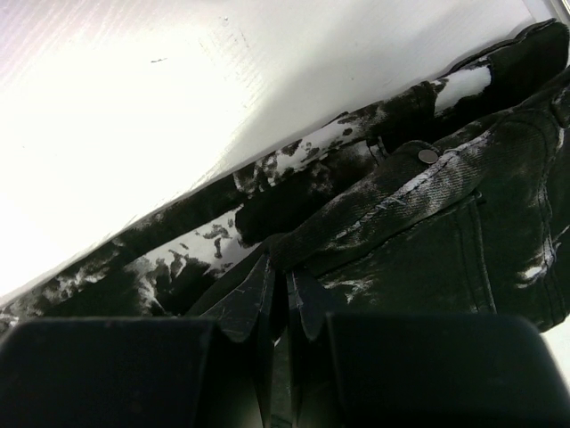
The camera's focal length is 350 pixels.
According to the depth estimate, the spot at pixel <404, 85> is 8.5 inches from the camera.
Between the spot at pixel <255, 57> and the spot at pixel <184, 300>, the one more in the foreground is the spot at pixel <255, 57>.
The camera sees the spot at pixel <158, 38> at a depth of 7.9 inches.
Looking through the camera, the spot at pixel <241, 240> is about 9.7 inches away.
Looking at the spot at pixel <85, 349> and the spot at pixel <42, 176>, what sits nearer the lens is the spot at pixel <85, 349>.
